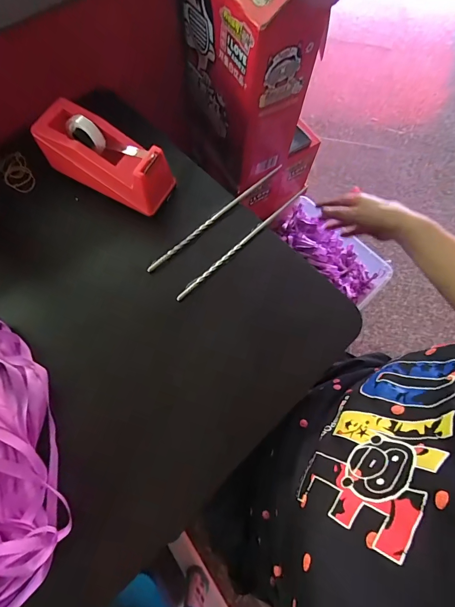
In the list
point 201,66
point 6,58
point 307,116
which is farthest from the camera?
point 307,116

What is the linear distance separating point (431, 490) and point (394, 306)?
1.191 metres

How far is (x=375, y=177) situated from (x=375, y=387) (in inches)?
56.33

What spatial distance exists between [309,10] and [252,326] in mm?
394

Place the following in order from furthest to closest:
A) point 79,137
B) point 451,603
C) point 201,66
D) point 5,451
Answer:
point 201,66
point 79,137
point 5,451
point 451,603

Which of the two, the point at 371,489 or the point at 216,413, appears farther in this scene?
the point at 216,413

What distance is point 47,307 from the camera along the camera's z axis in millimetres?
496

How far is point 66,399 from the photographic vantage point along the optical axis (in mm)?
493

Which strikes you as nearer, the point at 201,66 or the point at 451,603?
the point at 451,603

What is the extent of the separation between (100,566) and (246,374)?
1.013ft

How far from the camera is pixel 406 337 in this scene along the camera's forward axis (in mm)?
1223

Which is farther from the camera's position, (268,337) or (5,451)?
(268,337)

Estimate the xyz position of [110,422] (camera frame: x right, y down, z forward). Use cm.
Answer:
(-17.5, 17.9, 50.8)

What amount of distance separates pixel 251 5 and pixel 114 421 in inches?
22.33

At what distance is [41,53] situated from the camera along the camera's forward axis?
46.3 centimetres

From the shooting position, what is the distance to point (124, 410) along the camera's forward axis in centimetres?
51.8

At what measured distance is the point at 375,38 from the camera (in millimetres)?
1851

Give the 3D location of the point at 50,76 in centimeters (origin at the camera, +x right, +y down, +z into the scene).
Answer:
(-25.5, -32.7, 48.9)

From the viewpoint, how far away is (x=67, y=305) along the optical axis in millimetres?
499

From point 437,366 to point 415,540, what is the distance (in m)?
0.140

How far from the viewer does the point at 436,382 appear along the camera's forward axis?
26.1 cm

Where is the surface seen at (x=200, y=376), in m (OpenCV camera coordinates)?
(-0.043, 0.115, 0.537)

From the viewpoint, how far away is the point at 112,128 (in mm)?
387
